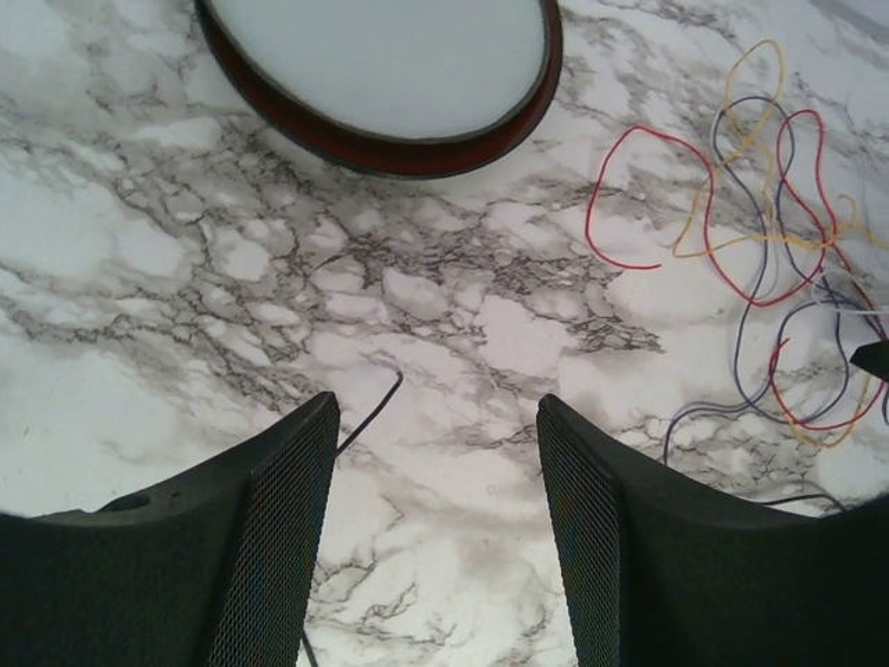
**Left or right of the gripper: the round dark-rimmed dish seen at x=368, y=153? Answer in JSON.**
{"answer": "left"}

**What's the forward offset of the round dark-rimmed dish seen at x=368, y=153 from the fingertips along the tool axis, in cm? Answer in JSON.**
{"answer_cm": 16.6}

